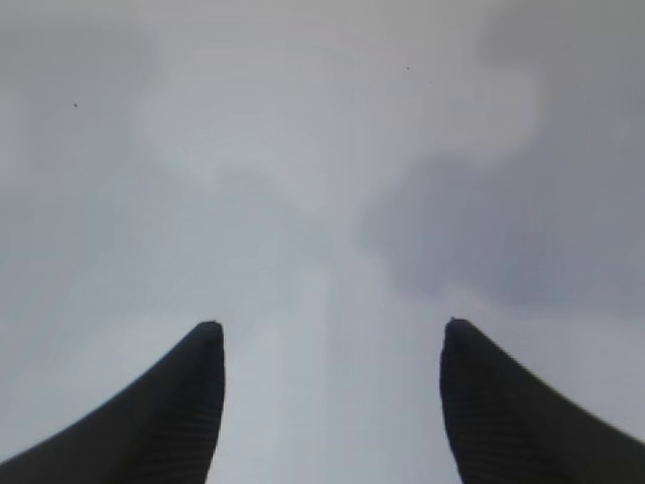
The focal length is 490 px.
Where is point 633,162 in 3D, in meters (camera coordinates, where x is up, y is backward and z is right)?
(0.028, -0.225, 0.140)

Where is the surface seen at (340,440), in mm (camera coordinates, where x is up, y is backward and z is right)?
(-98, -227, 8)

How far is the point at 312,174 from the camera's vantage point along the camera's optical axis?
23.8 cm

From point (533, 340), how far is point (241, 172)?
0.510 ft

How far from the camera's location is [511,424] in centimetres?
8.0

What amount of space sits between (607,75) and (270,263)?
0.585 feet

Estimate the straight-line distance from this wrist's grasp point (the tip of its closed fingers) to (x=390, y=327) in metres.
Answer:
0.11

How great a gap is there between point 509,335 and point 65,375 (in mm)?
209

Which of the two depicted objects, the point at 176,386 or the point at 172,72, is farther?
the point at 172,72

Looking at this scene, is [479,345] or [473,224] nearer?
[479,345]

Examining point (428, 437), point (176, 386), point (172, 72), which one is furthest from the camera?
point (172, 72)

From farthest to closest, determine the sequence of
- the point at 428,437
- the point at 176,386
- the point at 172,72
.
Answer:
the point at 172,72 > the point at 428,437 > the point at 176,386

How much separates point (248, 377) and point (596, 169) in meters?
0.19

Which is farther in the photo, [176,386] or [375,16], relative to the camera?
[375,16]

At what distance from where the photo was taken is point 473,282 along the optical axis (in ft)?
0.75

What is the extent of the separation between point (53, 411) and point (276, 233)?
0.14 m

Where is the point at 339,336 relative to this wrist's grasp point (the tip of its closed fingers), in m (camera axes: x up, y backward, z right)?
(-0.020, -0.111, 0.005)

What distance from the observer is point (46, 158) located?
9.82 inches

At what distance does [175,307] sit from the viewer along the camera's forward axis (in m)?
0.24

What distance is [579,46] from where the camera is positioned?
0.23m

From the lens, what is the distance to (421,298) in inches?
9.02

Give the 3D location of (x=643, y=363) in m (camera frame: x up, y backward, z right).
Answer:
(-0.060, -0.219, 0.140)

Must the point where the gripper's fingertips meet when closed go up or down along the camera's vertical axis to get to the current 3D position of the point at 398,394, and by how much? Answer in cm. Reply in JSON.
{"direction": "down", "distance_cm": 4.5}

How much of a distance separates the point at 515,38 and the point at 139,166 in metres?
0.19

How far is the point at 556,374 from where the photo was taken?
22.1cm

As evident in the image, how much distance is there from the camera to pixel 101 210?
0.804 ft

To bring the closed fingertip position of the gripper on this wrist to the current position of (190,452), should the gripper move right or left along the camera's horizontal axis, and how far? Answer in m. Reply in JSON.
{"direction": "left", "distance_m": 0.028}
